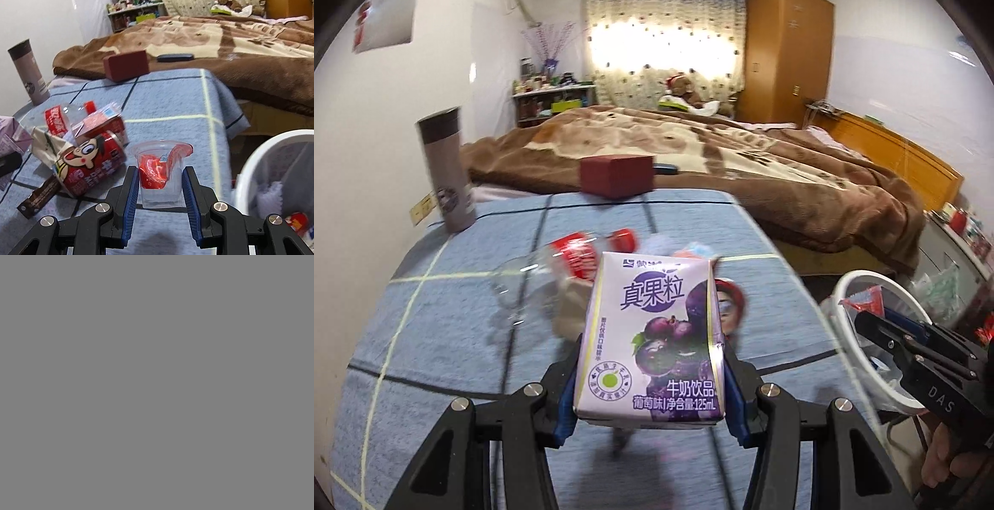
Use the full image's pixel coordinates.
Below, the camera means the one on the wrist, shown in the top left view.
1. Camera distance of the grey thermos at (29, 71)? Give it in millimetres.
416
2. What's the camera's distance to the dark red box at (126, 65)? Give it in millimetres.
437
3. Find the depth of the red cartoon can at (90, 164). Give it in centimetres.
19.3
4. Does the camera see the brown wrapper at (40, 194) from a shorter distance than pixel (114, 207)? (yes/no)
no
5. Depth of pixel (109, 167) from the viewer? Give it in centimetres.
20.6
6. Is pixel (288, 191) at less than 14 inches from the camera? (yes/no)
yes
